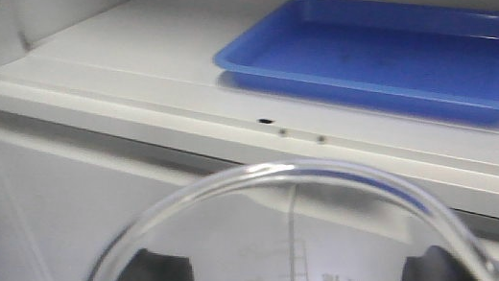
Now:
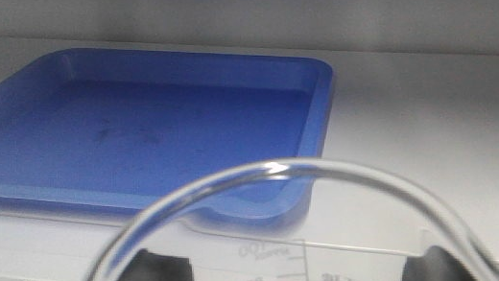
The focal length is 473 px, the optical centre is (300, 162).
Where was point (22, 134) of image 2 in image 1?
[286, 53]
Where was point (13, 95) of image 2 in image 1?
[277, 25]
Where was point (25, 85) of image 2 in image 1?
[283, 19]
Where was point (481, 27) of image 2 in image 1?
out of view
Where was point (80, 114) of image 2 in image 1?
[323, 44]
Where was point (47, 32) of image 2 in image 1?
out of view
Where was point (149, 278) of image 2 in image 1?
on the gripper
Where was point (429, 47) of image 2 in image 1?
out of view
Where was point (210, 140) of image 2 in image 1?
[434, 68]
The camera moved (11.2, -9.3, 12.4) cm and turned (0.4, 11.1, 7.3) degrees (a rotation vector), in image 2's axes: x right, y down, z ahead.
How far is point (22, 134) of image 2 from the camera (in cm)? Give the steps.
Same point in image 1: (286, 53)
Lens distortion: small
Without the rotation = (286, 53) rotated by (-0.4, -11.1, -7.3) degrees = (179, 62)
Shift in x = 179 - 22 = 157 px
Pixels from centre = 179 - 300 = -121 px
Depth = (focal length * move right - pixels from centre * move ahead) / shift = (473 * 11.2 - (-121) * 12.4) / 157 = (5297.6 - (-1500.4)) / 157 = 6798 / 157 = 43.3 cm
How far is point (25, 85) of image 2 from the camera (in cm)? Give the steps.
Same point in image 1: (283, 19)
Lens distortion: small
Without the rotation = (283, 19) rotated by (-0.4, -11.1, -7.3) degrees = (171, 28)
Shift in x = 171 - 25 = 146 px
Pixels from centre = 171 - 300 = -129 px
Depth = (focal length * move right - pixels from centre * move ahead) / shift = (473 * 11.2 - (-129) * 12.4) / 146 = (5297.6 - (-1599.6)) / 146 = 6897.2 / 146 = 47.2 cm
